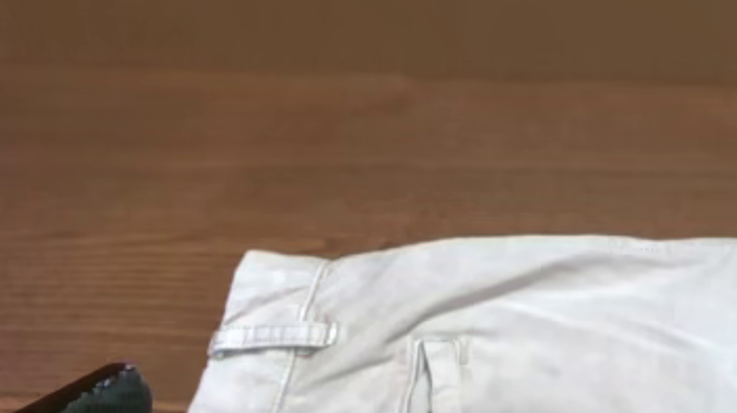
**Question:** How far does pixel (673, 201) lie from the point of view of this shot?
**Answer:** 0.420 meters

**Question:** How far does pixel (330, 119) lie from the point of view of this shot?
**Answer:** 0.537 meters

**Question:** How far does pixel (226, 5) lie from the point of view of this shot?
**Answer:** 0.595 meters

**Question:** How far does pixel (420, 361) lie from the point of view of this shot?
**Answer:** 0.279 meters

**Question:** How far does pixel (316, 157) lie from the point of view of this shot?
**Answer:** 0.491 meters

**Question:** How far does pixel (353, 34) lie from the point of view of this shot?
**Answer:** 0.591 meters

